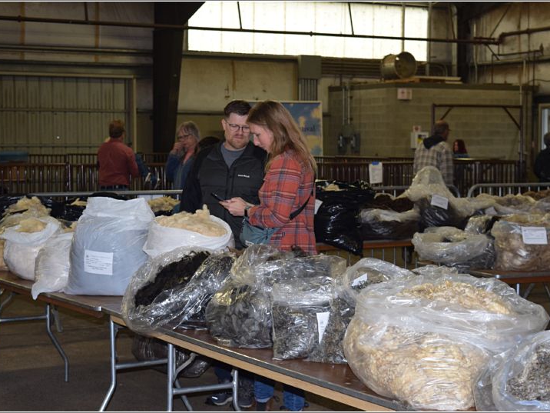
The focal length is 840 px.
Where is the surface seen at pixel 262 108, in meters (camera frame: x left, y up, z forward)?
(0.05, 0.41, 3.52)

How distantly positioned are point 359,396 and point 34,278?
7.31 feet

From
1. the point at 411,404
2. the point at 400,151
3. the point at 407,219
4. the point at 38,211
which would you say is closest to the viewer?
the point at 411,404

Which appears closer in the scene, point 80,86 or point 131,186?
point 131,186

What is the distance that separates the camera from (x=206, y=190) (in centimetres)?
414

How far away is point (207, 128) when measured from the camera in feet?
50.6

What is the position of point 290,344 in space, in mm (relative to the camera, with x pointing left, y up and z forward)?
(-47, -409, 2480)

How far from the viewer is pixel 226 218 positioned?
412 centimetres

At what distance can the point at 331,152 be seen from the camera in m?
16.6

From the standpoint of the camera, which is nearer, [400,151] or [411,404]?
[411,404]

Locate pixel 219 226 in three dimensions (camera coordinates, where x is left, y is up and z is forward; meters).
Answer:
(0.22, -0.08, 3.36)

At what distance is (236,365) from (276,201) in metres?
1.01

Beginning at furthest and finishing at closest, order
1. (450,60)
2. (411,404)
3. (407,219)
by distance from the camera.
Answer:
1. (450,60)
2. (407,219)
3. (411,404)

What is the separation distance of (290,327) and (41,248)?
1810mm

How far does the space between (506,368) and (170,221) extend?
1.73 meters

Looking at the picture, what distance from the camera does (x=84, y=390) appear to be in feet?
15.4

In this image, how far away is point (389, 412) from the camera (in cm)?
209

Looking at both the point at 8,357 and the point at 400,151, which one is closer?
the point at 8,357

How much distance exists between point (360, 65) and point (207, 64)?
10.3ft

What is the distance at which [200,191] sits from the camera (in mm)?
4175

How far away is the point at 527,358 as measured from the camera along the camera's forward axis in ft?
6.18

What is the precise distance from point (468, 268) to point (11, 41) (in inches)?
452

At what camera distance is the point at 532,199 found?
616cm
